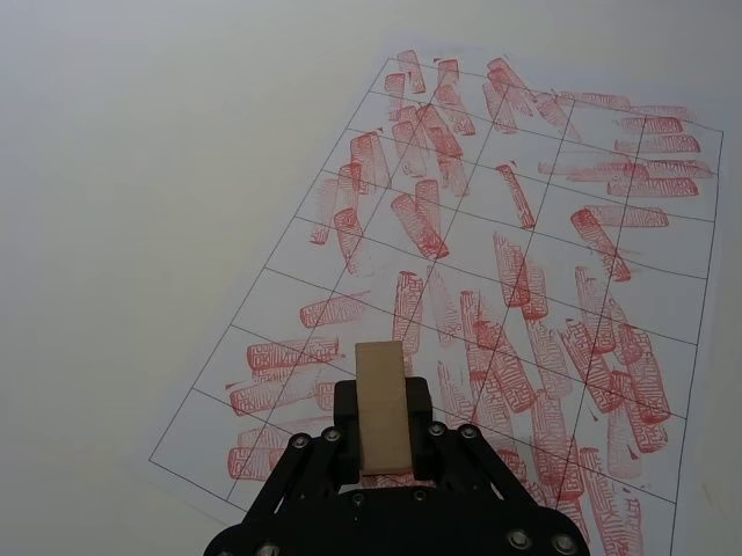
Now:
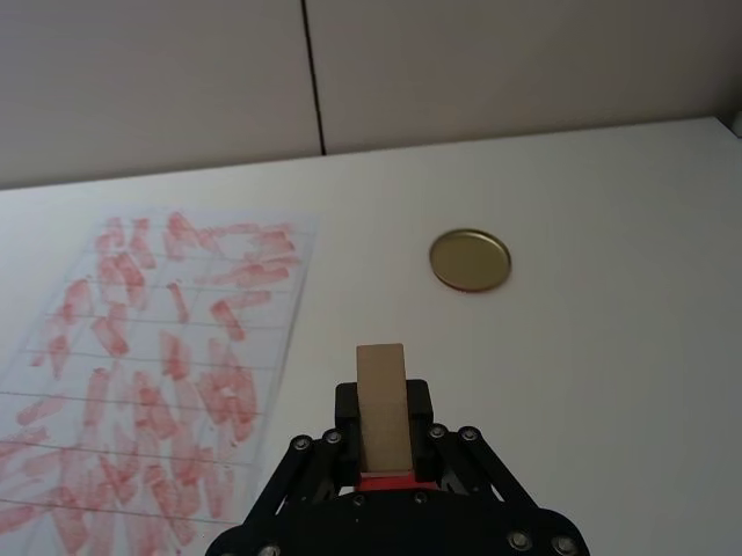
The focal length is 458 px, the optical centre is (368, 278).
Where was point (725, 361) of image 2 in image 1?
out of view
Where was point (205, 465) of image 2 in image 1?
[589, 475]
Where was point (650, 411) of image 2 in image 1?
out of view
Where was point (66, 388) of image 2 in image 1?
[363, 289]
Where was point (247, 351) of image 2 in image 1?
[639, 302]
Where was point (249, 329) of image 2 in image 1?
[639, 267]
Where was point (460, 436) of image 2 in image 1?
on the gripper
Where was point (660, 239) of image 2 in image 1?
out of view
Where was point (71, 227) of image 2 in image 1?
[347, 54]
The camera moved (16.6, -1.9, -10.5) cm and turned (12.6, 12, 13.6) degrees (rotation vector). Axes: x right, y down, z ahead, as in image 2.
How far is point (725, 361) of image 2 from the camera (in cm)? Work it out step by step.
Match in image 1: out of view, so can't triangulate
Depth ≈ 30.7 cm
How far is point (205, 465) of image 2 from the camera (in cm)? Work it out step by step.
Match in image 1: (589, 475)
Lens distortion: small
Corrected for the turn = (589, 475) rotated by (-12.6, -12, -13.6) degrees = (549, 532)
Shift in x = 549 - 205 = 344 px
Pixels from centre = 549 - 368 = 181 px
Depth = (focal length · move right - pixels from centre · move ahead) / shift = (458 · 16.6 - 181 · (-10.5)) / 344 = (7602.8 - (-1900.5)) / 344 = 9503.3 / 344 = 27.6 cm
